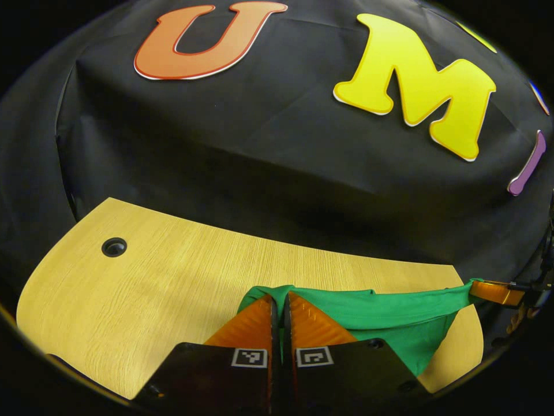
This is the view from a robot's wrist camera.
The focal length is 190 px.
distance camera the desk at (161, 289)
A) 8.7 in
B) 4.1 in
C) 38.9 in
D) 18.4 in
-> A) 8.7 in
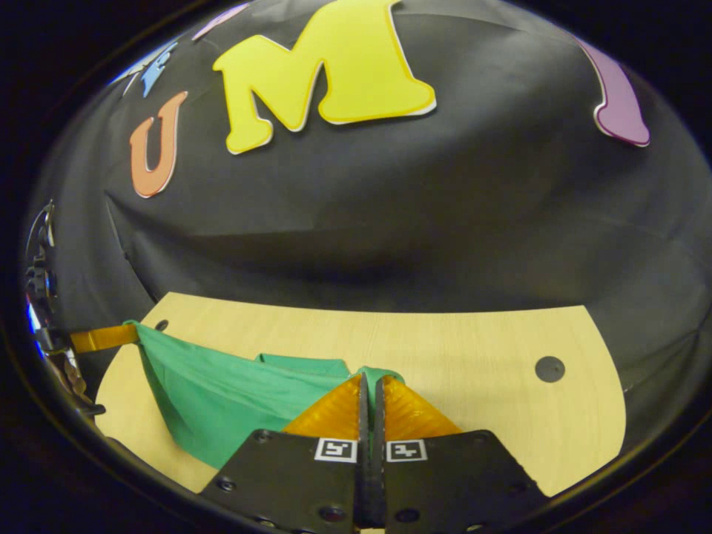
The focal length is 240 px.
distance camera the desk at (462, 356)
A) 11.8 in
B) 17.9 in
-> A) 11.8 in
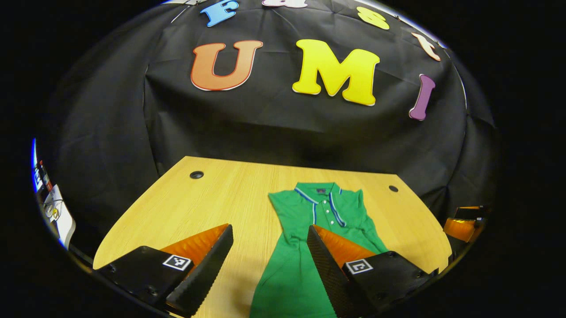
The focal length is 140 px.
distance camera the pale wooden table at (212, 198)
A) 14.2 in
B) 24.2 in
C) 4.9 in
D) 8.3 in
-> A) 14.2 in
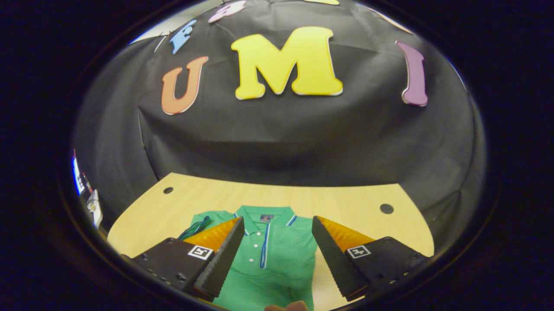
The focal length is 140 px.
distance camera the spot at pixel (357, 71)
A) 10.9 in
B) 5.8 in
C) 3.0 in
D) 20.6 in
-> A) 10.9 in
